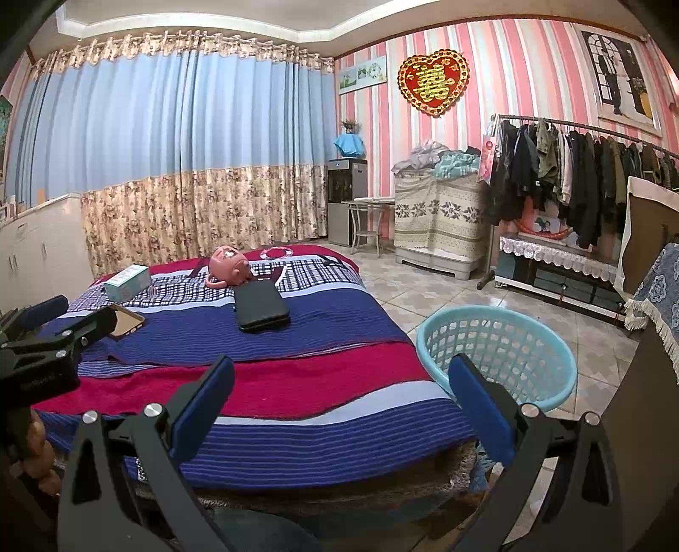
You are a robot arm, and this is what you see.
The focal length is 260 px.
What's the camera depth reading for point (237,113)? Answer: 2.17 metres.
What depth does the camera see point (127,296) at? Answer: 0.43 metres.
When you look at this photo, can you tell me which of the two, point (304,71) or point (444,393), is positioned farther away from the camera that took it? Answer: Point (304,71).
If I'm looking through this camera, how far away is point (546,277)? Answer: 1.47 metres.
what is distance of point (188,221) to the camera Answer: 2.20 metres.
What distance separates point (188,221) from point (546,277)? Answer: 3.13 metres.
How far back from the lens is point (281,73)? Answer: 2.31 metres.
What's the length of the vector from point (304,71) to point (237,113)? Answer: 1.10 metres.
